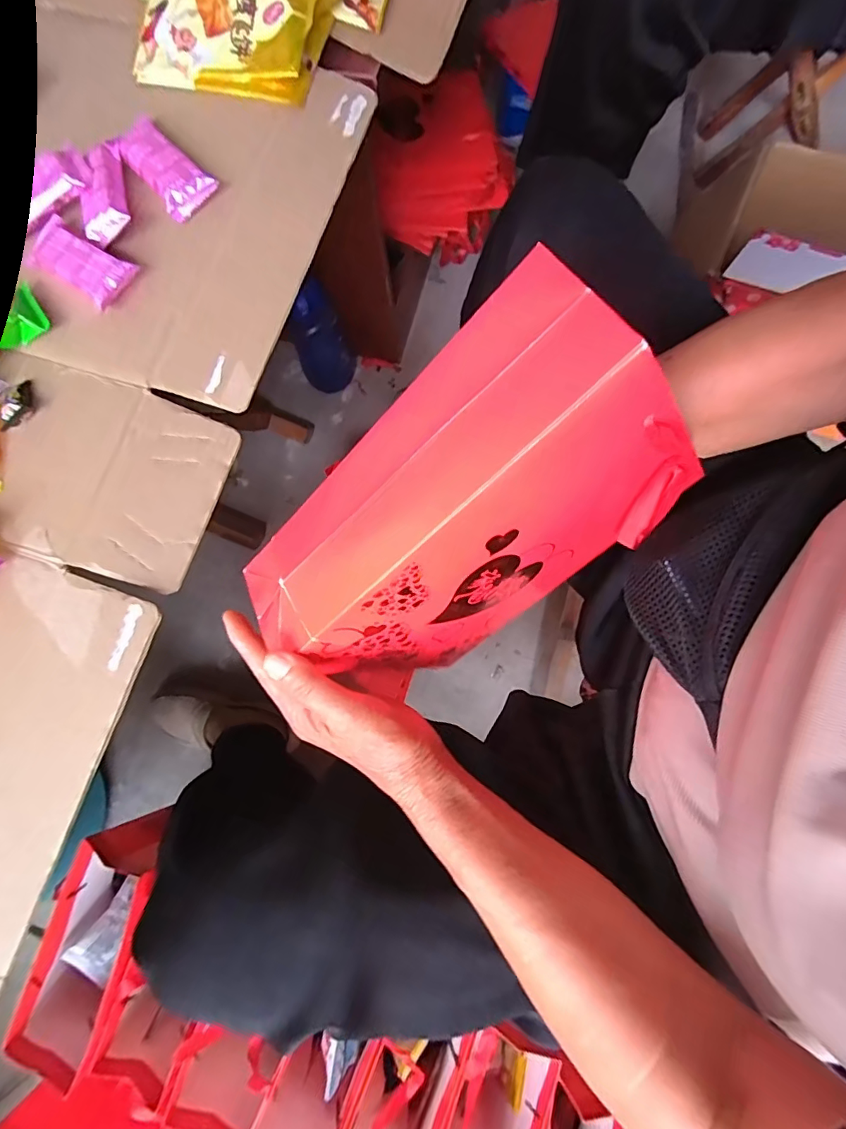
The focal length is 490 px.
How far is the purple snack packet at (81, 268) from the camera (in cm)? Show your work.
Edges: (34, 236), (123, 293)
Real size ≈ 8.0 cm
Size in pixels = √((123 - 34)² + (293 - 236)²) = 106 px
Depth = focal length × real size / size in pixels = 490 × 8.0 / 106 = 37.0 cm
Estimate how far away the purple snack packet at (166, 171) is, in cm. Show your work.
Edges: (128, 129), (202, 206)
Real size ≈ 8.5 cm
Size in pixels = √((202 - 128)² + (206 - 129)²) = 107 px
Depth = focal length × real size / size in pixels = 490 × 8.5 / 107 = 38.9 cm
